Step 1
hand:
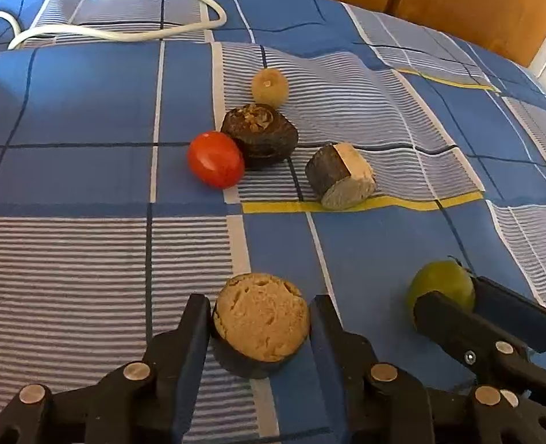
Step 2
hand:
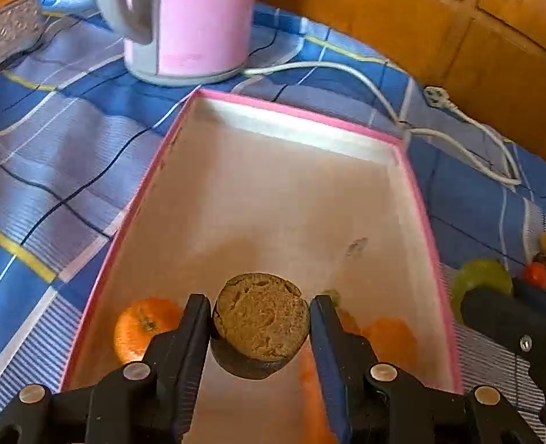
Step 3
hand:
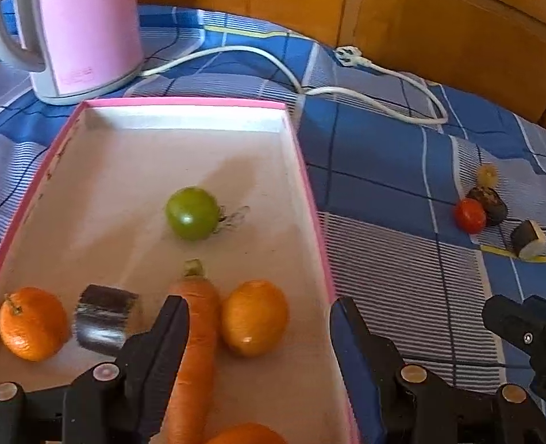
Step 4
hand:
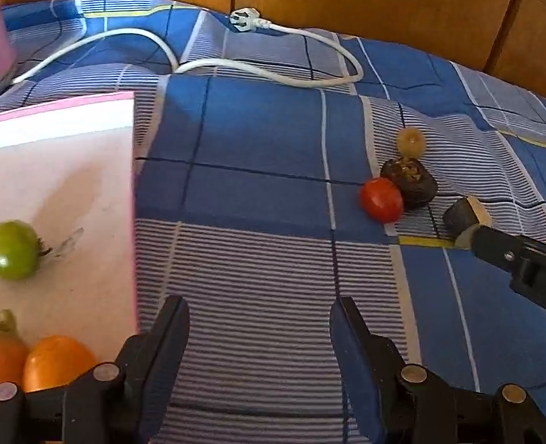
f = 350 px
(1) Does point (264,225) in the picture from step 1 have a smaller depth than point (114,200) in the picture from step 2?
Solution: yep
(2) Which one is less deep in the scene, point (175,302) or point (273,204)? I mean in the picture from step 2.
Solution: point (175,302)
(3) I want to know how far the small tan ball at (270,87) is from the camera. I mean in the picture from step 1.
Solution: 21.5 centimetres
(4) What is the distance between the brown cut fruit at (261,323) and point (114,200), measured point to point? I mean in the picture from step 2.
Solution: 15.9 centimetres
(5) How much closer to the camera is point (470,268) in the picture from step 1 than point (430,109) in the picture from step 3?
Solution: 22.4 centimetres
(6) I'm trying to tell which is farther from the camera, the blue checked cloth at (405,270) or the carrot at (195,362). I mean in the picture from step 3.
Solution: the blue checked cloth
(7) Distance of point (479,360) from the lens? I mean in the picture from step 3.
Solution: 18.9 centimetres
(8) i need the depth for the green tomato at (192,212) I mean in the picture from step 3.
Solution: 20.6 centimetres
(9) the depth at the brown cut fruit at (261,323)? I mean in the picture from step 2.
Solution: 11.1 centimetres
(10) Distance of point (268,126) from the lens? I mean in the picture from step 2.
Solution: 29.5 centimetres
